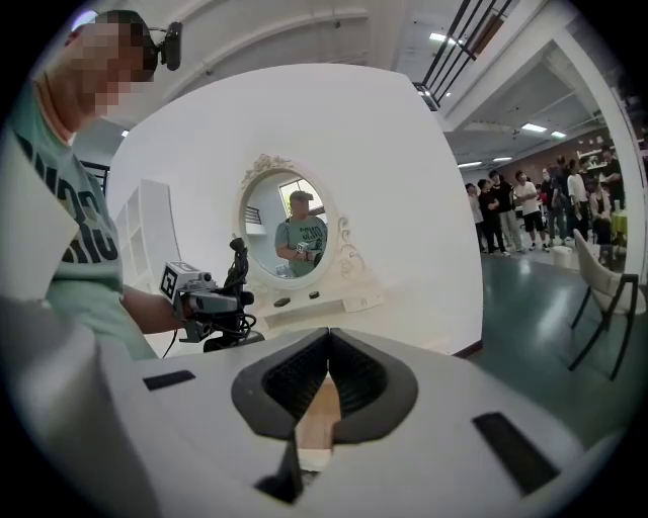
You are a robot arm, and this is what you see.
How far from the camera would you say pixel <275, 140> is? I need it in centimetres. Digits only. 68.7
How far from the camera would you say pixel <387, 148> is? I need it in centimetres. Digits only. 65.5
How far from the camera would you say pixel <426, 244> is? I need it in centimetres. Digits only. 69.3
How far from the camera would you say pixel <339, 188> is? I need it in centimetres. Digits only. 69.3
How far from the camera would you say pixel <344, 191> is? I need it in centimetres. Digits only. 69.4
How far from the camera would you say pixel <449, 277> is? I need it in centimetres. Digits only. 70.2
